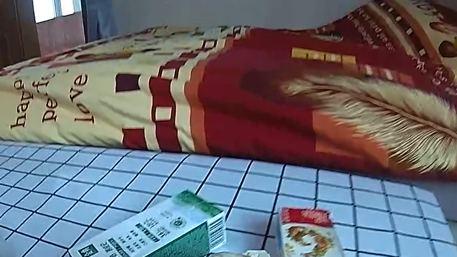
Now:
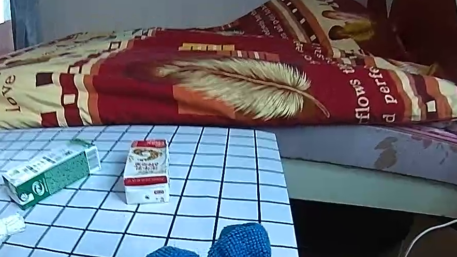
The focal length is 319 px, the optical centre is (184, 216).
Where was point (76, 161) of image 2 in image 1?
[192, 238]
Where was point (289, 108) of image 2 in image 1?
[450, 160]
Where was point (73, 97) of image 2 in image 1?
[168, 112]
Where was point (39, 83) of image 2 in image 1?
[120, 87]
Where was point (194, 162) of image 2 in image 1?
[360, 246]
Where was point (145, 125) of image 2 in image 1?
[271, 163]
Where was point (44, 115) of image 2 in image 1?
[127, 132]
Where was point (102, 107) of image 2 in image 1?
[211, 130]
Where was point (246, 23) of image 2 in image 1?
[344, 27]
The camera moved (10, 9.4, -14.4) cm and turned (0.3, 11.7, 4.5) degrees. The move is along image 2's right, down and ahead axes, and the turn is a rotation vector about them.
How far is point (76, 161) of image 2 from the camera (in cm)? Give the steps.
In image 1: (192, 238)
Lens distortion: too large to triangulate
Estimated depth: about 40.3 cm
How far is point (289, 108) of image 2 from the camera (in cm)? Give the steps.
In image 1: (450, 160)
Lens distortion: too large to triangulate
Estimated depth: about 54.0 cm
